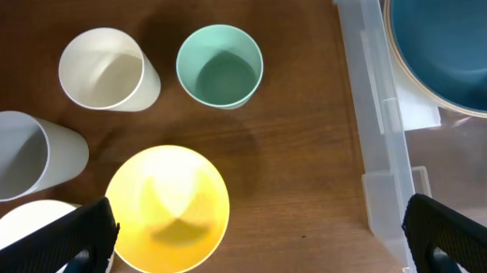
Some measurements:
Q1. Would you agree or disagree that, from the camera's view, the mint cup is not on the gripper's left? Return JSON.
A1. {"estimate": "disagree"}

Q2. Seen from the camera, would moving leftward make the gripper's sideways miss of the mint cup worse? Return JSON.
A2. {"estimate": "no"}

